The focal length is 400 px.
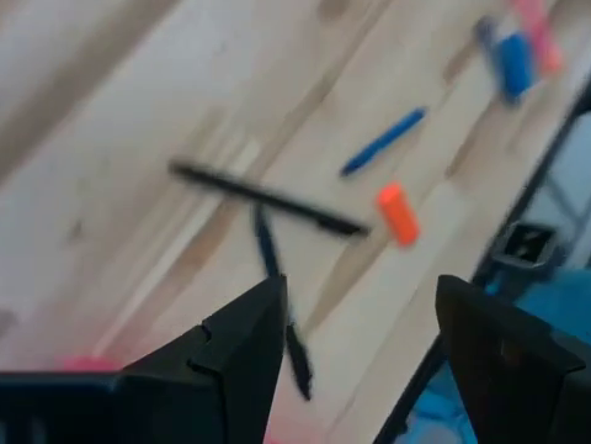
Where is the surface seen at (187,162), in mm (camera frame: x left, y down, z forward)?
(62, -35, 241)

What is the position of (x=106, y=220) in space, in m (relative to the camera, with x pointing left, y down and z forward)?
(0.102, -0.001, 0.227)

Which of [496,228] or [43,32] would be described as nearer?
[43,32]

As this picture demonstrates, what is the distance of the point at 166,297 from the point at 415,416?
0.816 feet

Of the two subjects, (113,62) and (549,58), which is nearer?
(113,62)

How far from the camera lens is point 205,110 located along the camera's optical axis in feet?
0.79

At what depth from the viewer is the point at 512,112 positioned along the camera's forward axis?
14.04 inches

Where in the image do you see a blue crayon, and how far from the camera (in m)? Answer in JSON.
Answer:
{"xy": [382, 141], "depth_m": 0.293}

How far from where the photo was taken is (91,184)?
8.72 inches

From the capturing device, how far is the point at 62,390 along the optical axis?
1.43 inches

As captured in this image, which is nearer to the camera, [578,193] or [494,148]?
[494,148]

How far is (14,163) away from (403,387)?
315mm

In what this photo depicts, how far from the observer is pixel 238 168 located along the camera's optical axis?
0.833 ft

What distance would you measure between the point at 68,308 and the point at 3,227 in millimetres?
51

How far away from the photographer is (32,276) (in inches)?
8.49

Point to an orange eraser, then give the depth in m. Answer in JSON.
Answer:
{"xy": [398, 212], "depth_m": 0.305}

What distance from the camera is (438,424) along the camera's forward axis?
360 mm

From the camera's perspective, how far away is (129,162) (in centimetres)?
22.8

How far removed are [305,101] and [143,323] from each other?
0.562 feet
